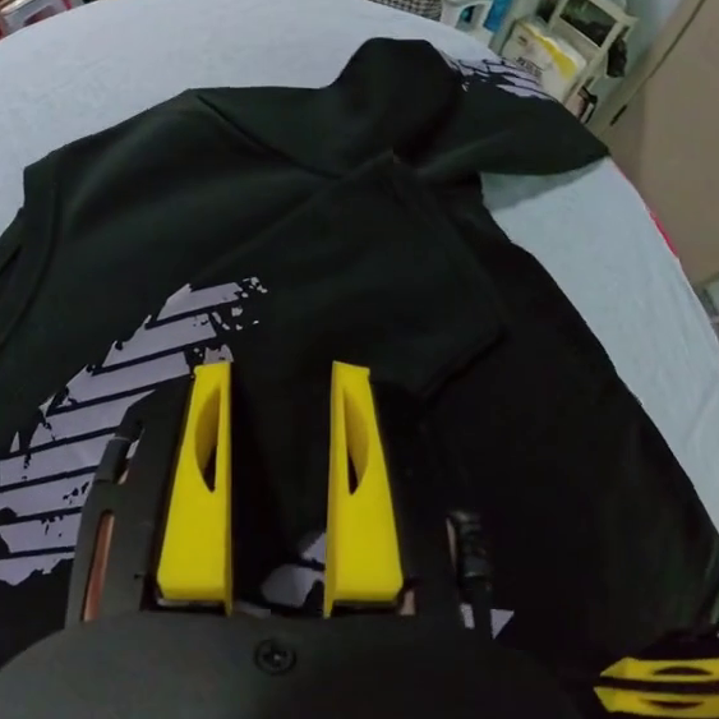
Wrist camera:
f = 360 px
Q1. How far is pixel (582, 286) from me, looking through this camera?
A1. 217 mm

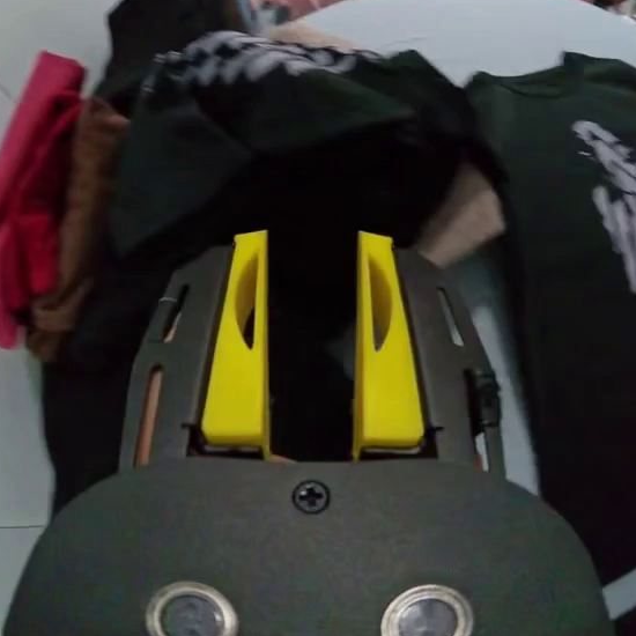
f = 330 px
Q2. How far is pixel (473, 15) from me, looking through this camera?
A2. 451 mm

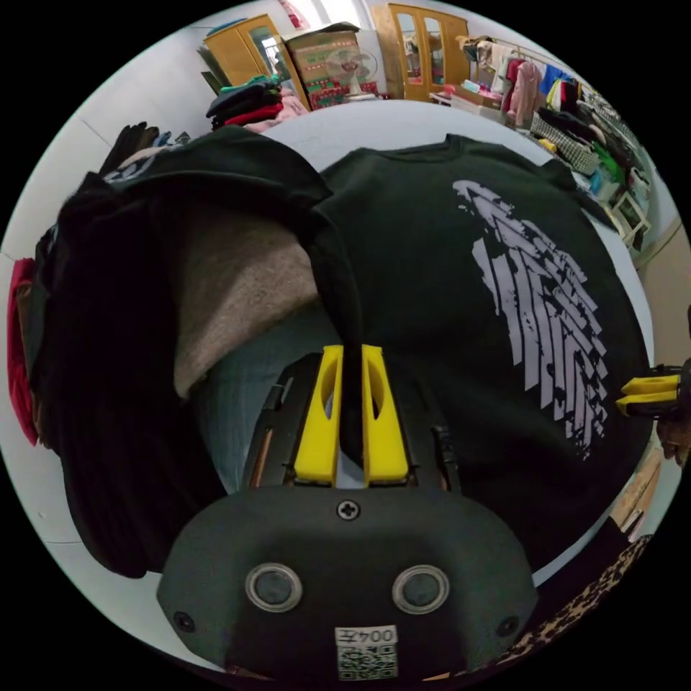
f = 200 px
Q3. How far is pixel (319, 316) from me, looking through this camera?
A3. 206 mm

